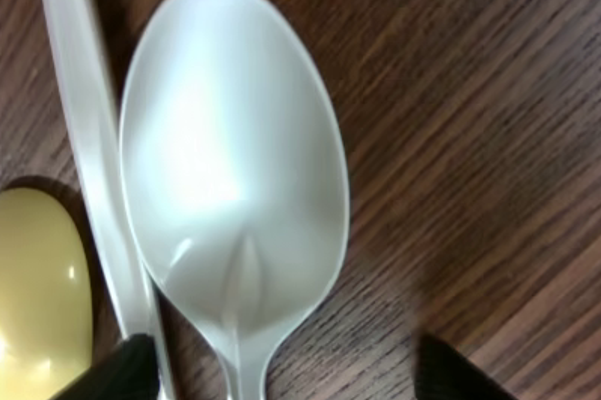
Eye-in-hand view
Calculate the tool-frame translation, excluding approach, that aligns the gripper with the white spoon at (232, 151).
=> 0.9 cm to the left; 4.1 cm up
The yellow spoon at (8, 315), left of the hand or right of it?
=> left
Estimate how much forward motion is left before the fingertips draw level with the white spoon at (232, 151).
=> 0.6 cm
